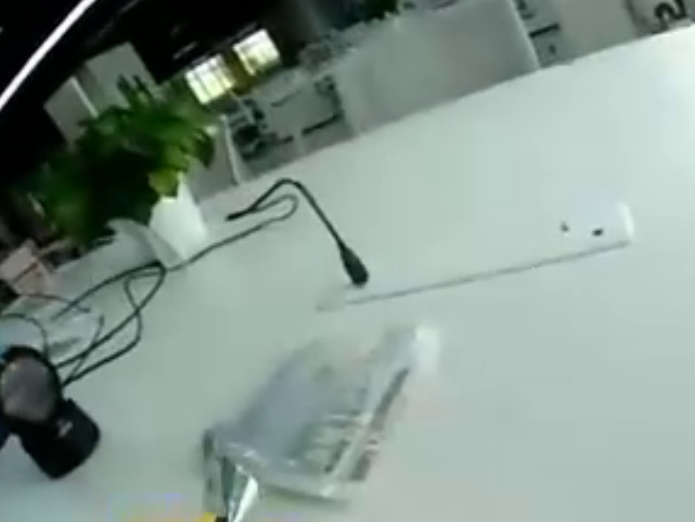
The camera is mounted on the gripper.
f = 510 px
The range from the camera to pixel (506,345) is 33.0 cm.
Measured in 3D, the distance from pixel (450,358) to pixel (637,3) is 244.4 cm.
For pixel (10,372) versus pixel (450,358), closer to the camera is pixel (450,358).
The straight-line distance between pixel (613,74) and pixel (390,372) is 60.9 cm.
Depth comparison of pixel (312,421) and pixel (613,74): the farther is pixel (613,74).
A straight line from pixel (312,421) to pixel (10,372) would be 30.3 cm long.
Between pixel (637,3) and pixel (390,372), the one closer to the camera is pixel (390,372).
